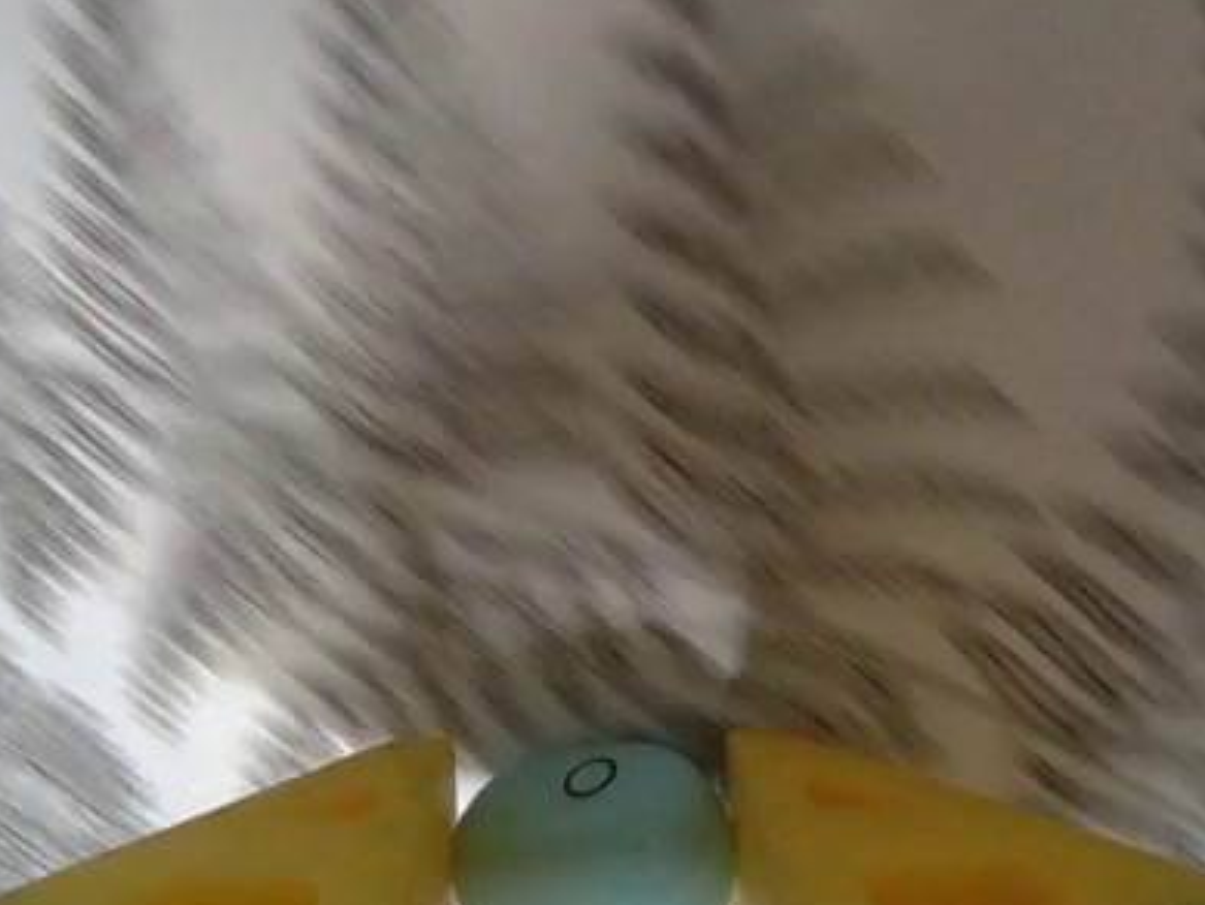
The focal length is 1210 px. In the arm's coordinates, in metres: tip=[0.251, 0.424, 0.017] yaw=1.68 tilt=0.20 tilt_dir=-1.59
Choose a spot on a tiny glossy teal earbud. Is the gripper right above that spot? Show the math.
Tiny glossy teal earbud: pixel (590, 856)
Spot straight below the gripper: (591, 791)
Error right in the picture ~ 0.001 m
Error up in the picture ~ 0.003 m
Picture right, in the arm's axes = (cos(yaw), sin(yaw)) = (cos(1.68), sin(1.68)) = (-0.109, 0.994)
Picture up, in the arm's axes = (-sin(yaw), cos(yaw)) = (-0.994, -0.109)
Move = error right * picture right + error up * picture up = 0.001 * (-0.109, 0.994) + 0.003 * (-0.994, -0.109) = (-0.003, 0.001) m
New position = tip + move = (0.251, 0.424) + (-0.003, 0.001) = (0.248, 0.425) m
Length of the move = sqrt((-0.003)**2 + 0.001**2) = 0.003 m
Lined up (within 0.02 m)? 0.003 < 0.02, so yes
